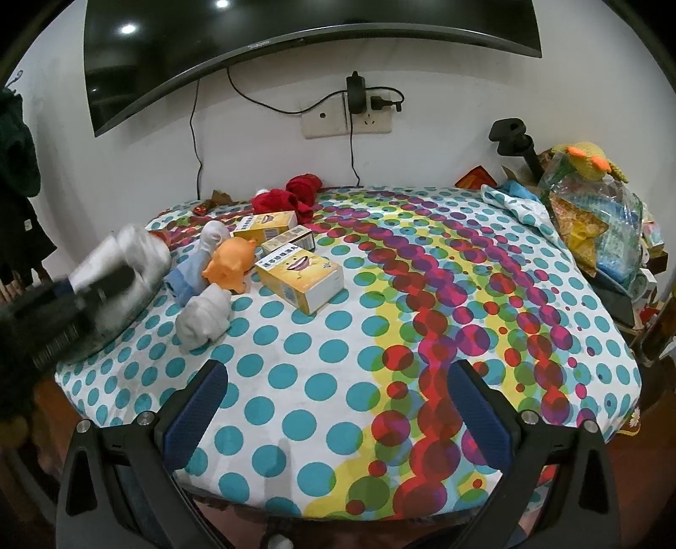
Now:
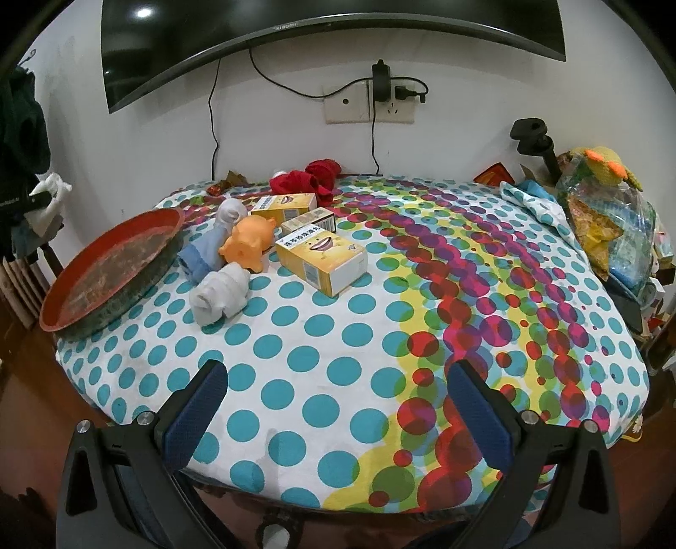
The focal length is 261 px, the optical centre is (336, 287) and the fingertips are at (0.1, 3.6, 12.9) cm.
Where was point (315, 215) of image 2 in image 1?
[294, 234]
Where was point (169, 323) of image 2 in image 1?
[159, 345]
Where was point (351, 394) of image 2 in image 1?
[327, 409]
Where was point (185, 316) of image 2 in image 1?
[174, 338]
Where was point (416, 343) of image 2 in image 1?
[391, 356]
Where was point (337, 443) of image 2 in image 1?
[315, 455]
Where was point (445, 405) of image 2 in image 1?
[419, 416]
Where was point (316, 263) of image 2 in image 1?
[293, 284]
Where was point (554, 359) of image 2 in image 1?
[535, 364]
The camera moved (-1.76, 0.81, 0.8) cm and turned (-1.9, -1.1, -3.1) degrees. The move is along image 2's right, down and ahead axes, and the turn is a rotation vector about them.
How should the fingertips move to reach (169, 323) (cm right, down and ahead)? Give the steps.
Match in image 1: (159, 345)
Lens distortion: too large to triangulate
Estimated depth ~ 23.1 cm
Right of the camera ~ -17.6 cm
Down from the camera ~ 3.8 cm
From the fingertips = (right, down, depth) - fingertips = (-17.6, 3.8, 23.1) - (0.1, 3.6, 12.9) = (-17.7, 0.2, 10.2) cm
Between the fingers? no
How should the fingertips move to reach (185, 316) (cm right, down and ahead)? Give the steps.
Match in image 1: (174, 338)
Lens distortion: too large to triangulate
Estimated depth ~ 23.7 cm
Right of the camera ~ -15.7 cm
Down from the camera ~ 3.0 cm
From the fingertips = (right, down, depth) - fingertips = (-15.7, 3.0, 23.7) - (0.1, 3.6, 12.9) = (-15.8, -0.6, 10.8) cm
Between the fingers? no
